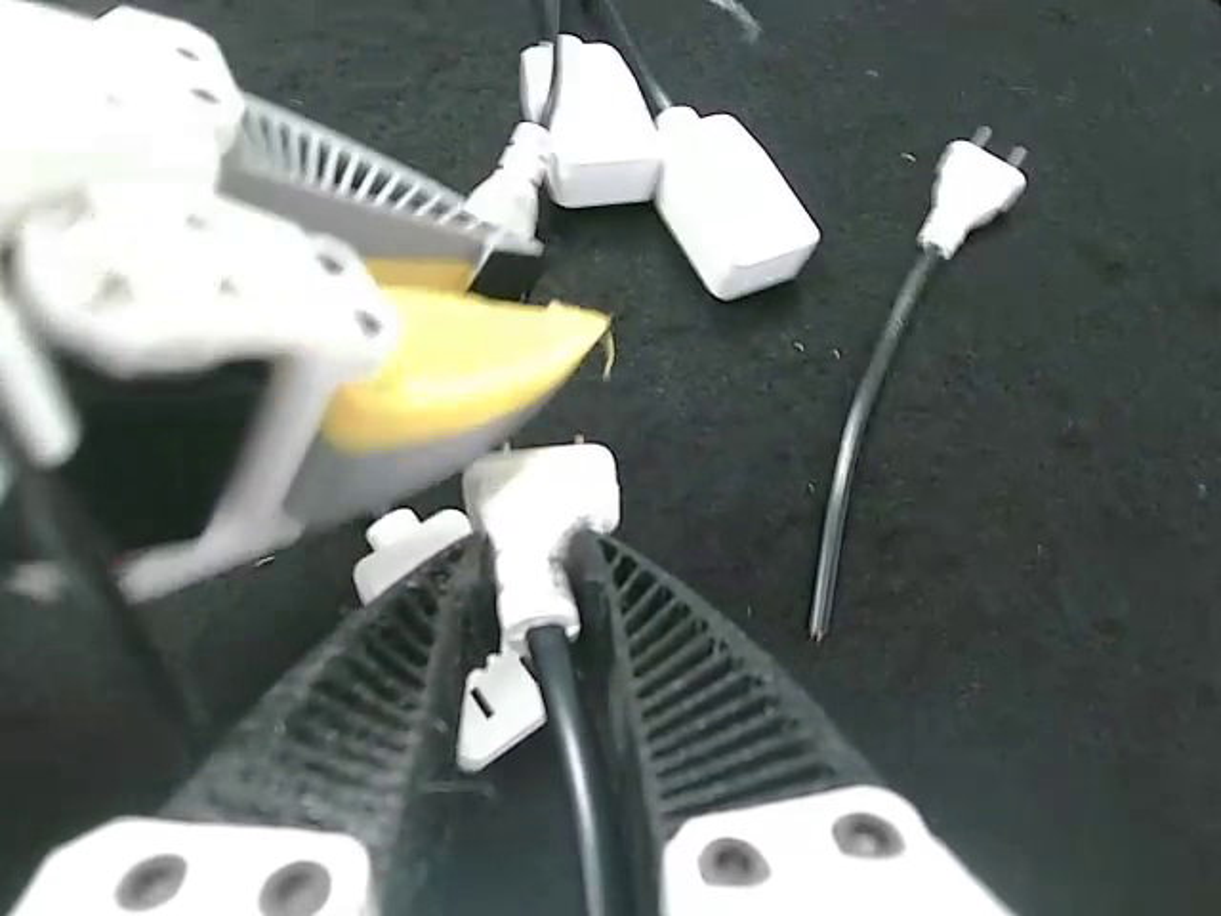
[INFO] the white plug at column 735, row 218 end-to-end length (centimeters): 6.0
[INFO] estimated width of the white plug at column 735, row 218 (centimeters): 3.3
